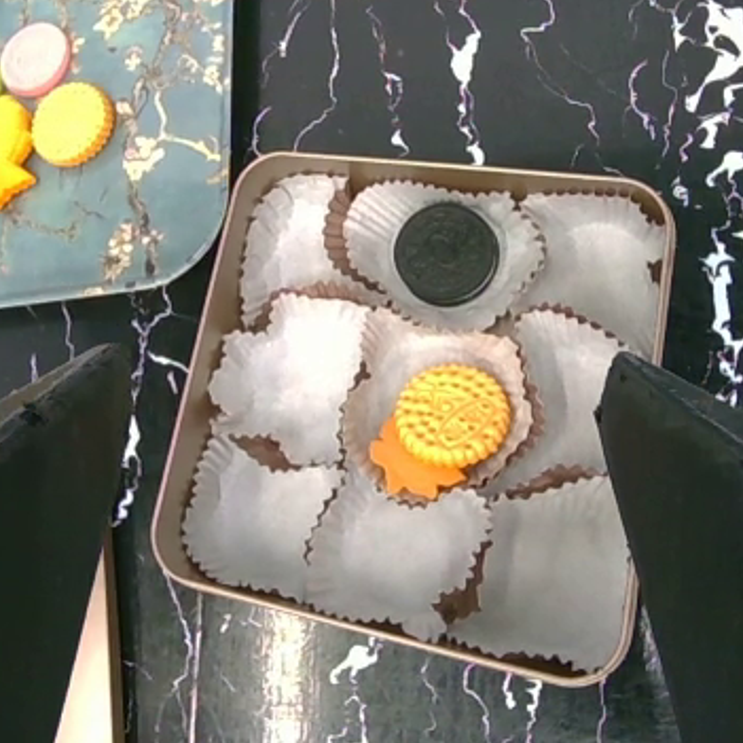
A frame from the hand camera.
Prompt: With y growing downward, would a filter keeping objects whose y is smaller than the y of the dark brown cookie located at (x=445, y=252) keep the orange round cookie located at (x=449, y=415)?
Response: no

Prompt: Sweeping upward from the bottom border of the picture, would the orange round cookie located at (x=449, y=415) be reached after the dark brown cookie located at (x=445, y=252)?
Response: no

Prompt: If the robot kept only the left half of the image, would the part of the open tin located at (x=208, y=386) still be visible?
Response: yes

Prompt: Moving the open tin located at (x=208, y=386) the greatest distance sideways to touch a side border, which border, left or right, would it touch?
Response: right

